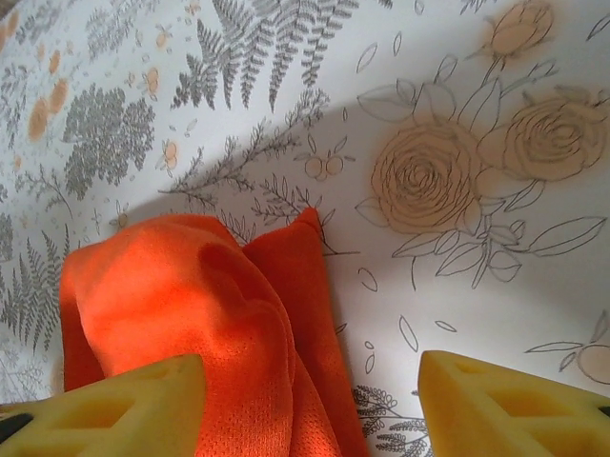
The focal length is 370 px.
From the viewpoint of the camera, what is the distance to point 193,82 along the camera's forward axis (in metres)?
0.22

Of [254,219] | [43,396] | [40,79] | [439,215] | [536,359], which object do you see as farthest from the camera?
[40,79]

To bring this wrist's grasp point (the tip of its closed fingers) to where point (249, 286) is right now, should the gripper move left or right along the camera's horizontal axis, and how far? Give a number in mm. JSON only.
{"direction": "left", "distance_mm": 21}

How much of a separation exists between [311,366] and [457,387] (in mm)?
77

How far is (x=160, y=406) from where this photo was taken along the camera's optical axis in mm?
68

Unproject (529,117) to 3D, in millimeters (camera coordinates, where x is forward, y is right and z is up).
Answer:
(118, 71, 36)

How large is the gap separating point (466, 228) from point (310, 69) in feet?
0.33

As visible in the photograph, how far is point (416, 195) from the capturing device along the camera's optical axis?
13.7 centimetres

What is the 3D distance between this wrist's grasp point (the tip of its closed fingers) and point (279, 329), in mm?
31

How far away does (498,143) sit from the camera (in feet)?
0.40

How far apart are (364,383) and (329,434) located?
0.076 ft

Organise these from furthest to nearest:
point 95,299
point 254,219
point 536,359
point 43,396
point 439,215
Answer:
point 43,396
point 254,219
point 95,299
point 439,215
point 536,359

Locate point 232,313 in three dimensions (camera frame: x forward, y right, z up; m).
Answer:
(0.118, -0.024, -0.027)

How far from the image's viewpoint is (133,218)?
23.8 cm

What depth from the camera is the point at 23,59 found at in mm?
377

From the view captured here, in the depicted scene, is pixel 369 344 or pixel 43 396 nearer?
pixel 369 344

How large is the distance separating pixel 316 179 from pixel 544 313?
9.7 cm

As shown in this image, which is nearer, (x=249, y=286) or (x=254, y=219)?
(x=249, y=286)

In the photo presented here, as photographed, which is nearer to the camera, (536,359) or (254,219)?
(536,359)

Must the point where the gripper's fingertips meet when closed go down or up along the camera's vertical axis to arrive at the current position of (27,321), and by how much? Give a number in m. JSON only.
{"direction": "down", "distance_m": 0.044}

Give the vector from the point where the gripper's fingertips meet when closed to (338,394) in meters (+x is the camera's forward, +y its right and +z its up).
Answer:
(0.046, 0.010, -0.027)

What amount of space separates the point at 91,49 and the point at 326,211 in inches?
10.48

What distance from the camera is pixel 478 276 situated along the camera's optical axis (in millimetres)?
122

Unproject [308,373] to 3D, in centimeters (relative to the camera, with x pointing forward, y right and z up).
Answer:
(13.7, 0.0, -5.4)

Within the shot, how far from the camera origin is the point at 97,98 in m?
0.28

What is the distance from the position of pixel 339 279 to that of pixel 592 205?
0.285ft

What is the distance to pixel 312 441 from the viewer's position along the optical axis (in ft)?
0.41
